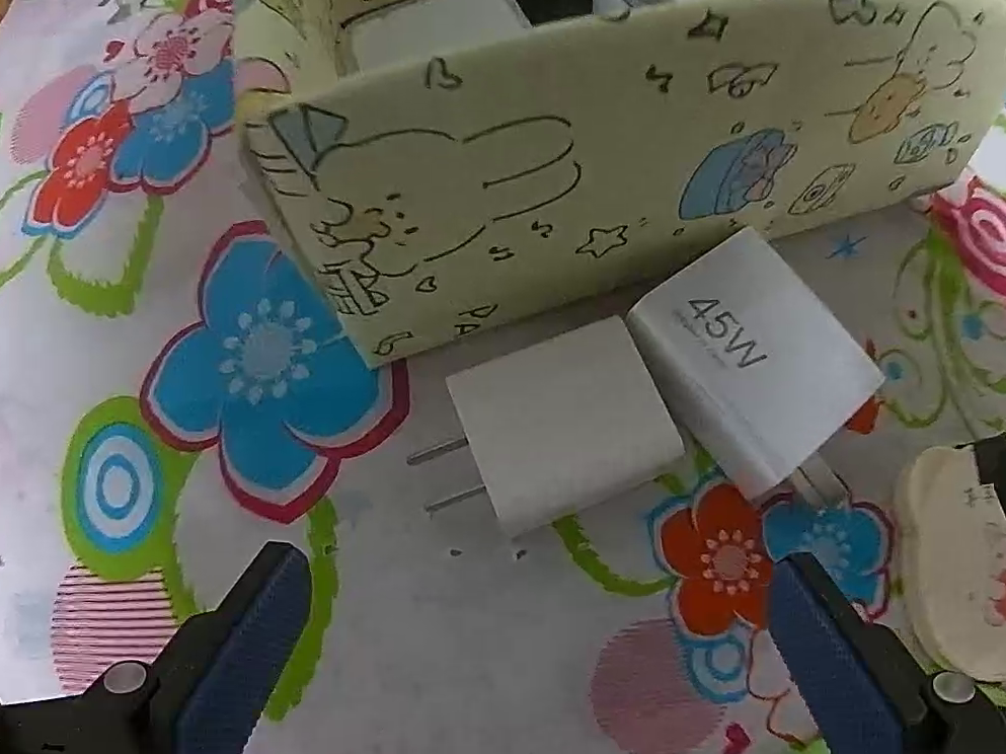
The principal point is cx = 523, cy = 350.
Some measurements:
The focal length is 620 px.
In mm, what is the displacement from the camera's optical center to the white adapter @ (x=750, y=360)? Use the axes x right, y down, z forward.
(52, -4, 143)

